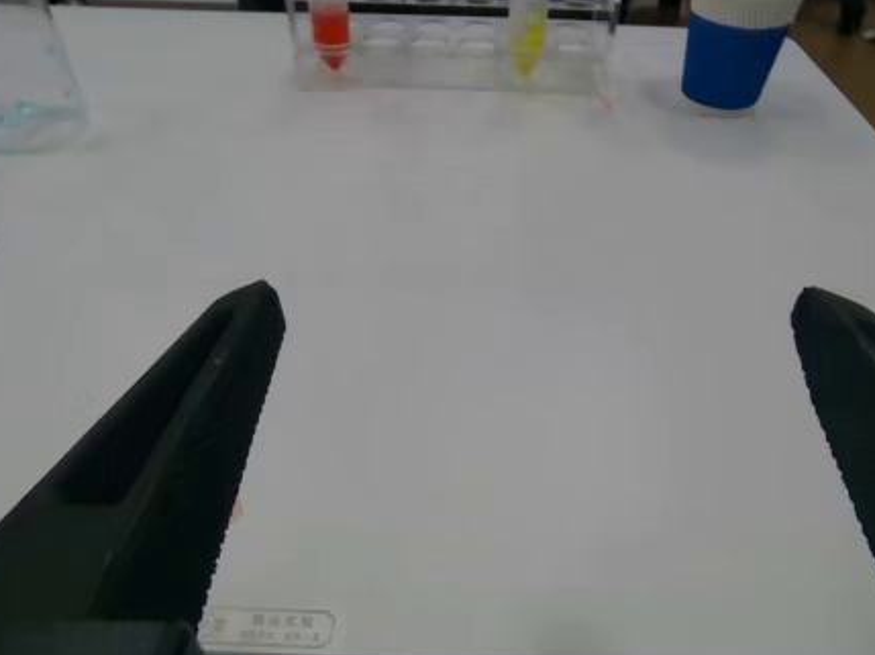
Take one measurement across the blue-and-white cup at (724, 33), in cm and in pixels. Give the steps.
Actual span ≈ 6.3 cm
Endpoints: (689, 30), (782, 39)
Span in the image = √((782 - 689)² + (39 - 30)²) = 93 px
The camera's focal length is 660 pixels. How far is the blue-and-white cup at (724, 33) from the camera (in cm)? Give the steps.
Depth = focal length × actual span / span in the image = 660 × 6.3 / 93 = 44.7 cm
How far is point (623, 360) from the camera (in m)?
0.307
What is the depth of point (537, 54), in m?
0.497
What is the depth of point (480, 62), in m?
0.511
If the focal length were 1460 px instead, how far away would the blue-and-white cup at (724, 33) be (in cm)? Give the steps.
Depth = focal length × actual span / span in the image = 1460 × 6.3 / 93 = 98.9 cm
